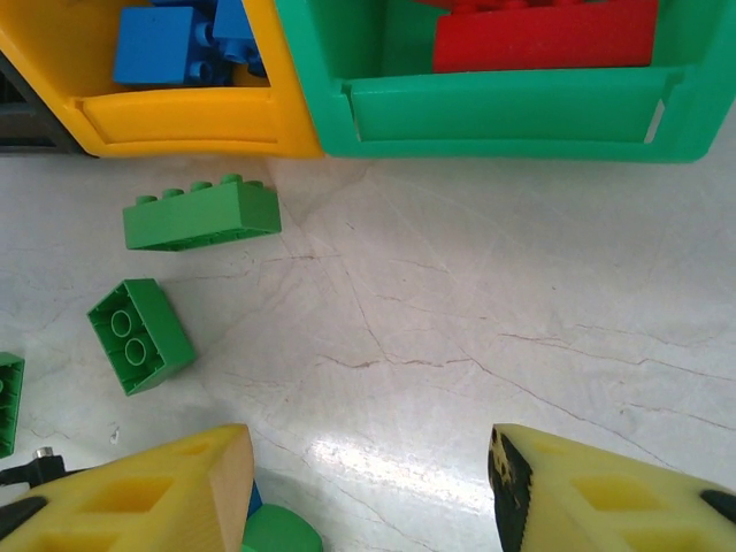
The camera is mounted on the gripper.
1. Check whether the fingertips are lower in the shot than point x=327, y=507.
No.
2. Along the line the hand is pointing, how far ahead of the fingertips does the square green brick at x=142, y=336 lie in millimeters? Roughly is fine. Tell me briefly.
115 mm from the fingertips.
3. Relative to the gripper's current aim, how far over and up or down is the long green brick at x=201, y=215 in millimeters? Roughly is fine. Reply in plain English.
Needs 69 mm left and 12 mm up to point at the long green brick at x=201, y=215.
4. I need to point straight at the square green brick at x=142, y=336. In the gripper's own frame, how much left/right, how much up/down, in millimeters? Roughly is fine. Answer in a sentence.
The sideways and vertical offset from the gripper's axis to the square green brick at x=142, y=336 is 109 mm left and 50 mm down.
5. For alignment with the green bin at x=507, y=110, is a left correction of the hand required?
No.
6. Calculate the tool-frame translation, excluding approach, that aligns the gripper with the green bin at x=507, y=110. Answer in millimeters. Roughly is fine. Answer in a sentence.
The in-plane displacement from the gripper axis to the green bin at x=507, y=110 amounts to 43 mm right and 57 mm up.
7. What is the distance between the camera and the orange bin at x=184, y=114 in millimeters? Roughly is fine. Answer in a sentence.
The camera is 177 mm from the orange bin at x=184, y=114.
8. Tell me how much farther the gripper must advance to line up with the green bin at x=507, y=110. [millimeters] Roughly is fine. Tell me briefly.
The green bin at x=507, y=110: 79 mm.
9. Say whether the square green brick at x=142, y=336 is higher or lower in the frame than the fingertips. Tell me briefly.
The square green brick at x=142, y=336 is higher in the frame.
